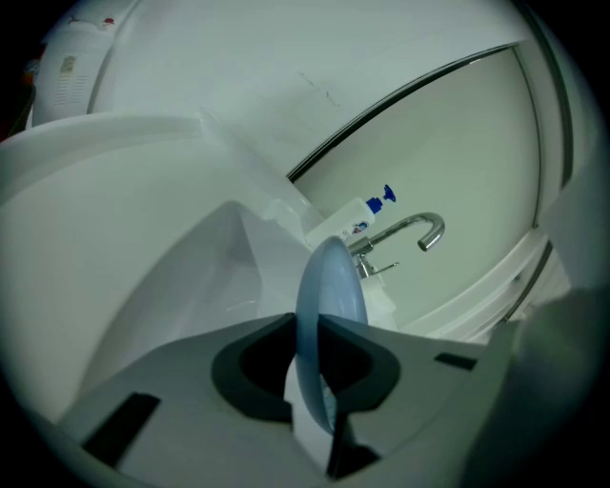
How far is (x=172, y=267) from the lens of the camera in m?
0.164

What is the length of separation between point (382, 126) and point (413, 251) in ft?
1.838

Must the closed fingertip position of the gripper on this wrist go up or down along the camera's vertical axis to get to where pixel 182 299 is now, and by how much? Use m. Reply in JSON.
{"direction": "down", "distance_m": 0.032}

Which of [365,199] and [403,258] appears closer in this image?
[365,199]

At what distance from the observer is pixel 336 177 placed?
17.52 inches

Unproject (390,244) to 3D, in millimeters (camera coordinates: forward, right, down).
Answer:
(583, 384, -3)

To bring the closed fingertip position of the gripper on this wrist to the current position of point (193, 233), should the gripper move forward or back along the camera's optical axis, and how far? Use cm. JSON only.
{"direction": "forward", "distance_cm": 5.9}

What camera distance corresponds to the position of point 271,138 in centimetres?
26.8

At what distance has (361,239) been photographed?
1.150 ft

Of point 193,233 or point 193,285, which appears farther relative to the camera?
point 193,285

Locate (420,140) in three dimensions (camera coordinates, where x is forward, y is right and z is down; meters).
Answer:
(0.348, 0.403, -0.362)

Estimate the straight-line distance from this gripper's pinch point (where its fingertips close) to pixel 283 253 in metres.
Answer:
0.192

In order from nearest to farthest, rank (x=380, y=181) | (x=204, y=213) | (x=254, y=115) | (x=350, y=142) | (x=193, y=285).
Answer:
(x=204, y=213)
(x=193, y=285)
(x=254, y=115)
(x=350, y=142)
(x=380, y=181)

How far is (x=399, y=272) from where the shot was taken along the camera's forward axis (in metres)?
0.683

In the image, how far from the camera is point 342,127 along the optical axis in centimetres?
25.2

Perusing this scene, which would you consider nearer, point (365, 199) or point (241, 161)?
point (241, 161)

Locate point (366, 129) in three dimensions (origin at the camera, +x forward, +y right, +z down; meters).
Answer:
(0.354, 0.194, -0.361)

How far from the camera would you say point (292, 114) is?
0.785 feet

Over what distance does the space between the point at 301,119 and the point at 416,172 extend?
45.0 centimetres

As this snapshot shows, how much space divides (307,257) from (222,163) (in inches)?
10.35

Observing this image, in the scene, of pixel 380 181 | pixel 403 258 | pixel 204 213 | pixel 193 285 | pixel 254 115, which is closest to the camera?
pixel 204 213

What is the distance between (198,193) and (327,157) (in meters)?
0.388

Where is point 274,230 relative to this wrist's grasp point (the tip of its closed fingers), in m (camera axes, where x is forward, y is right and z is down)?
(0.156, -0.064, -0.082)

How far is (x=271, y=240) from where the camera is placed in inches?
10.81

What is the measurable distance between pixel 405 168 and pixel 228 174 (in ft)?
1.794

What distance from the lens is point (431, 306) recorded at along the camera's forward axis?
0.929 m

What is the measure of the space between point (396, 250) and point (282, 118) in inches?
26.17
